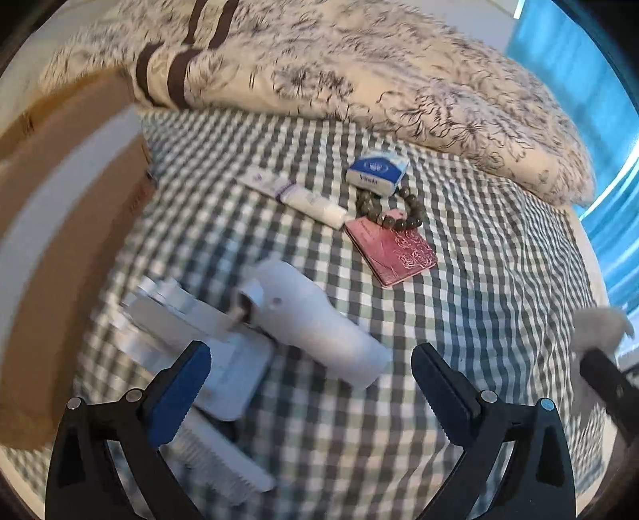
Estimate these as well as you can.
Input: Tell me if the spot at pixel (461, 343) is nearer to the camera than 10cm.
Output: no
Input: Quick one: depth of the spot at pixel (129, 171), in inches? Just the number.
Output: 6.0
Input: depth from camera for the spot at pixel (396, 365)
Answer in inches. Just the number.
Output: 6.2
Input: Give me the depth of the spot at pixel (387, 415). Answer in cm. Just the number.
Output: 13.9
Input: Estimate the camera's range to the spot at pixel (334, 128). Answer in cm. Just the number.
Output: 29.1
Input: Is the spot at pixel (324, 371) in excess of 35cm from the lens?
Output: no
